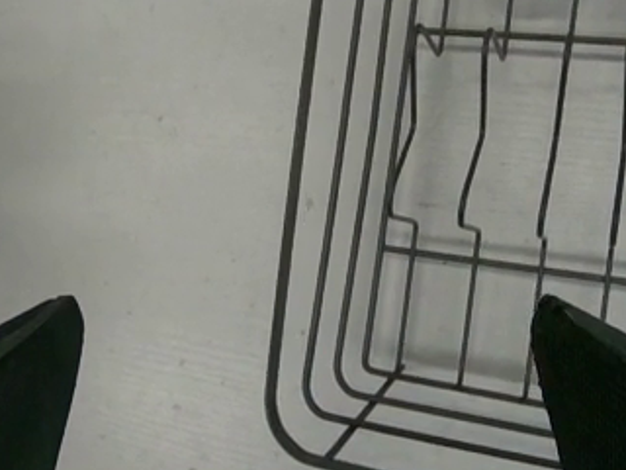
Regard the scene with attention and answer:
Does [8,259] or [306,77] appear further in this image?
[8,259]

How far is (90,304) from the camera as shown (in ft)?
1.473

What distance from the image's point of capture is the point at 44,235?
1.503 ft

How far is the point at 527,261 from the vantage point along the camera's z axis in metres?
0.383

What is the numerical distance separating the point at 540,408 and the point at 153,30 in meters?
0.294

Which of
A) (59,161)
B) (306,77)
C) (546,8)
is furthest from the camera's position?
(59,161)

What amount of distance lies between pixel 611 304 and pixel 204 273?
0.212m

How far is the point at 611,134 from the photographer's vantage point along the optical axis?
1.225ft

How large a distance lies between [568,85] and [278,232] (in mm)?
167

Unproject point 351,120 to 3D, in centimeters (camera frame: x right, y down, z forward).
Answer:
(2.0, -6.1, 40.8)

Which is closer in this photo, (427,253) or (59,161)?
(427,253)

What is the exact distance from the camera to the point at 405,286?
39.9 centimetres

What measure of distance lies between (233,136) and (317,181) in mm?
55

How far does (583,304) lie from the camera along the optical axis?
0.376 m

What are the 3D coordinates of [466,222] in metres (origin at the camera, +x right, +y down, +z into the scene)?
(0.078, -0.007, 0.391)

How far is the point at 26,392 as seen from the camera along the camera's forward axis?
0.123 m

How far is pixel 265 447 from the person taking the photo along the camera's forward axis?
0.420 metres

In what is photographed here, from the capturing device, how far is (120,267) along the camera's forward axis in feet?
1.457

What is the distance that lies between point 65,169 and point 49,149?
0.016 m

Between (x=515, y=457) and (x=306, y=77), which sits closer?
(x=515, y=457)

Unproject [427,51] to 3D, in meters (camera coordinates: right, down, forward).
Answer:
(0.060, -0.096, 0.398)

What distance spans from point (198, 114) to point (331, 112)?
0.254ft

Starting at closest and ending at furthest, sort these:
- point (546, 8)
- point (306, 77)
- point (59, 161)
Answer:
point (546, 8)
point (306, 77)
point (59, 161)
